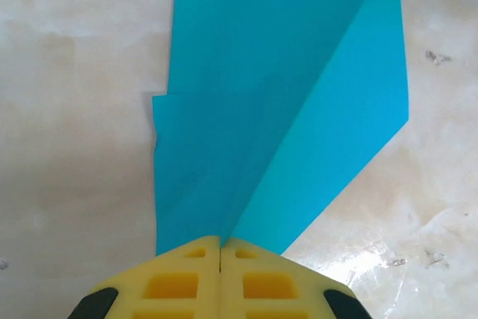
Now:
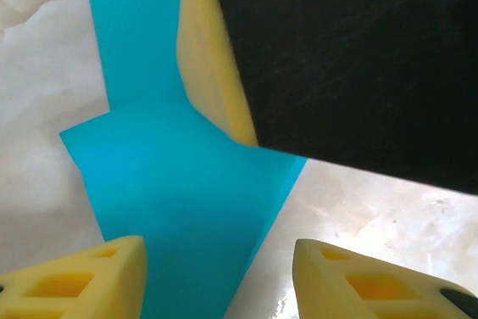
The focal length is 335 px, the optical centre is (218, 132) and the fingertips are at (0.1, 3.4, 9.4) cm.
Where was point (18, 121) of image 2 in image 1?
[126, 54]
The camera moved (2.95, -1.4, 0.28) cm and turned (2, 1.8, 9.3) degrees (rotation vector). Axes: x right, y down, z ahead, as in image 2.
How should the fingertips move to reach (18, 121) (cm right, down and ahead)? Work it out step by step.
Same point in image 1: (126, 54)
Lens distortion: small
Corrected for the turn = (126, 54) rotated by (-2, -1.8, -9.3) degrees = (105, 82)
Disparity in x = 105 − 18 = 87 px
Pixels from centre = 105 − 218 = -113 px
Depth = (focal length × move right − pixels from centre × move ahead) / disparity = (335 × 2.95 − (-113) × 0.28) / 87 = (988.25 − (-31.64)) / 87 = 1019.89 / 87 = 11.7 cm
Right of the camera = (x − centre x) × depth / focal length = (18 − 218) × 11.7 / 335 = -7.0 cm
Down from the camera = (y − centre y) × depth / focal length = (121 − 132) × 11.7 / 335 = -0.4 cm
Offset = (right, down, depth) − fingertips = (-7.0, -0.4, 11.7) − (0.1, 3.4, 9.4) = (-7.1, -3.8, 2.3) cm
If I closed now, would that point be between the fingertips? no
